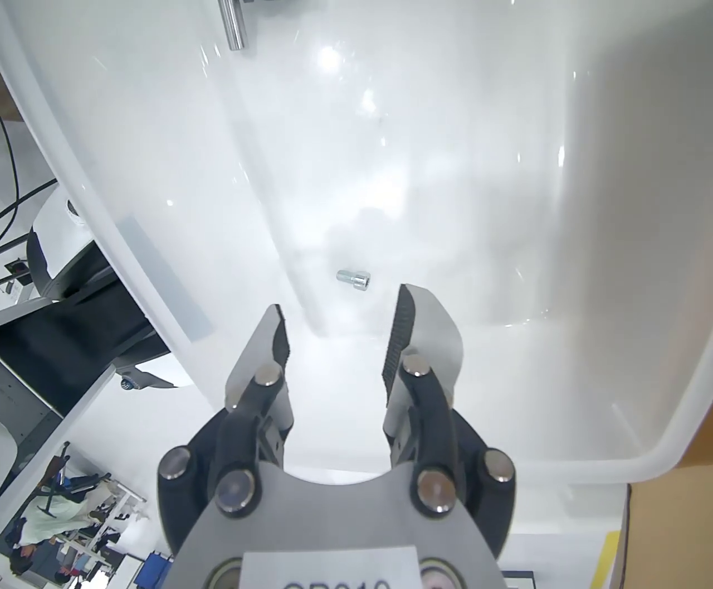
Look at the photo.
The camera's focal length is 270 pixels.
Depth-wise, of the bolt @ [355, 277] and the pin @ [232, 23], the nearer is the pin.
The estimated depth of the bin @ [613, 279] from the camera is 15.3 cm.
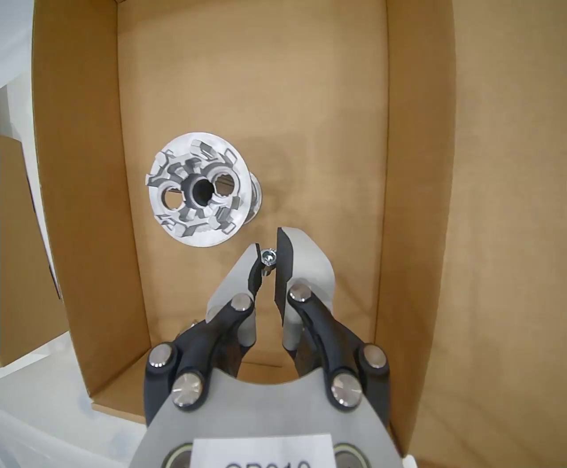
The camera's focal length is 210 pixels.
Depth-wise, of point [347, 197] and the small bolt @ [268, 257], the nearer is the small bolt @ [268, 257].
The estimated depth of point [265, 174] from the camera is 16.0 cm.
